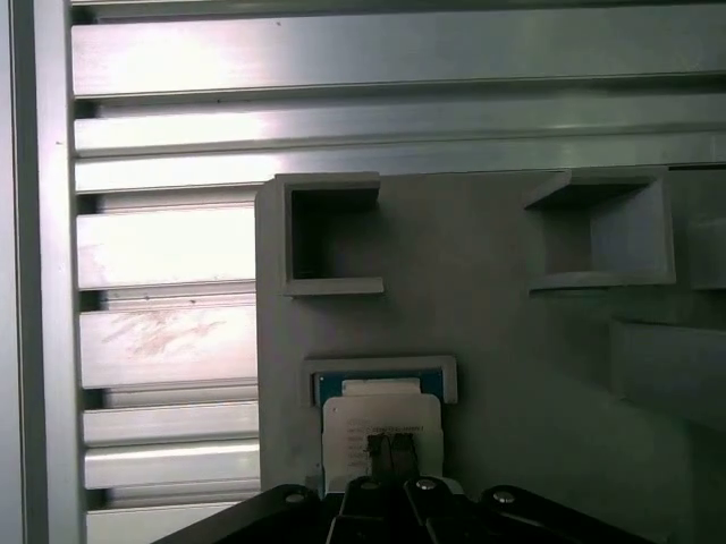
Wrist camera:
Report the depth value at the cpu located at [379, 405]. Tell me briefly.
Roughly 0.159m from the viewpoint.
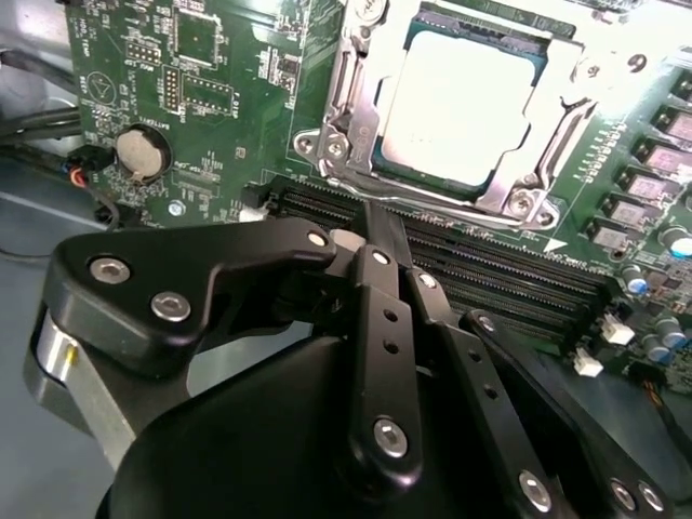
Report the depth value at the cpu located at [460, 103]. Tell me briefly.
Roughly 0.136m from the viewpoint.
